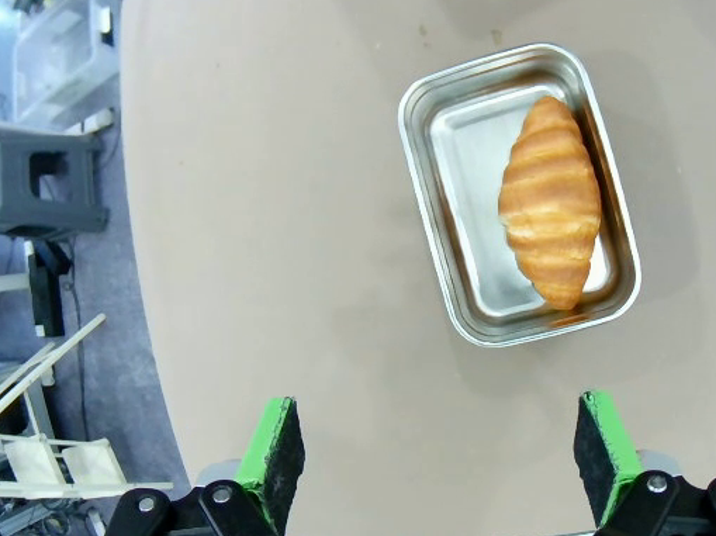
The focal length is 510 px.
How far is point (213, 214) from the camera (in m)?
0.432
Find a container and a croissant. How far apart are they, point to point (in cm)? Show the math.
Container: at (460, 116), depth: about 37.1 cm
Croissant: at (549, 204), depth: about 32.1 cm
Gap in the image plane: about 9.0 cm
Depth gap = 37.1 - 32.1 = 5.0 cm
Total distance = sqrt(gap in the image plane^2 + depth gap^2) = sqrt(9.0^2 + 5.0^2) = 10.3 cm
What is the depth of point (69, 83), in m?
1.440
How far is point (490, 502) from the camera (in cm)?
39.5
